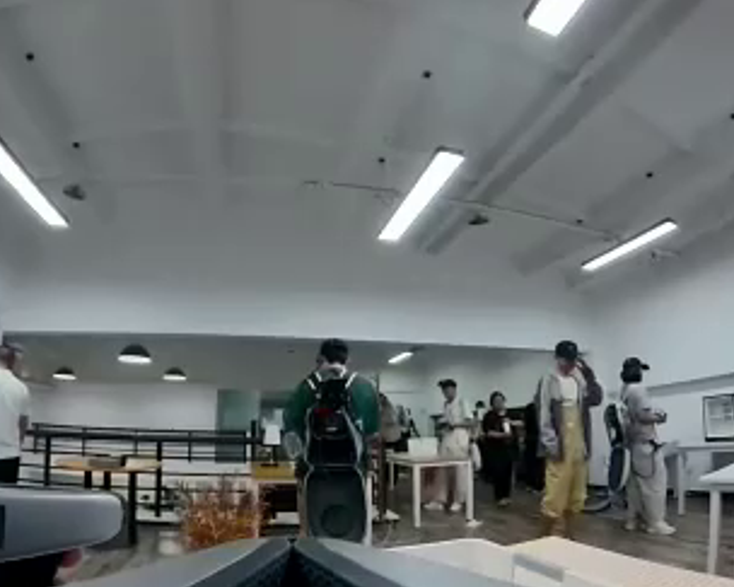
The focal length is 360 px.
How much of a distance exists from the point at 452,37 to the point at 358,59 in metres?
0.68

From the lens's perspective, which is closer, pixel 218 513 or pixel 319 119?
pixel 218 513

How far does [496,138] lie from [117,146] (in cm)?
351.1

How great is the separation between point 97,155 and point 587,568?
14.223 feet

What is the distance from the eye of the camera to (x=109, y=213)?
3644 millimetres

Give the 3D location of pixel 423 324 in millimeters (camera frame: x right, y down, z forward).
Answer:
(702, 378, 4517)

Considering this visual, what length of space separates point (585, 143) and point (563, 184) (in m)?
0.60

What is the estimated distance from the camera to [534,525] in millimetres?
3170

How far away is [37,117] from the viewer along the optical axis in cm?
220.2

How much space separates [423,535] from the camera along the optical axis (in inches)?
122.55

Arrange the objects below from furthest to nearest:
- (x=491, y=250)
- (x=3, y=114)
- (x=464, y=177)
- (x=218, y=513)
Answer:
(x=491, y=250), (x=464, y=177), (x=3, y=114), (x=218, y=513)

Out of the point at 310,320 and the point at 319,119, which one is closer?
the point at 319,119

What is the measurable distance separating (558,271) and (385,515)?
429.8cm

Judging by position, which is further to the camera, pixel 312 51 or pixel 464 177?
pixel 464 177

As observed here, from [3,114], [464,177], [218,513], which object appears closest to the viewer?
[218,513]

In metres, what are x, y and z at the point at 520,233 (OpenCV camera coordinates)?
(1.927, -0.777, 4.589)

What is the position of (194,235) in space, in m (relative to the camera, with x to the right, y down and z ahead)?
(-1.989, -0.729, 3.969)

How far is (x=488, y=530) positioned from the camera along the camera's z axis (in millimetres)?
3154

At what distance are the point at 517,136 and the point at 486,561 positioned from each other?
3.41 meters

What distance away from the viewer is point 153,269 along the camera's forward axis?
369.6cm

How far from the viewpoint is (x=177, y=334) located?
356.9 centimetres

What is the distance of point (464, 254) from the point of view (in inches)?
199.17

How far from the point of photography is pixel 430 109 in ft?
9.99
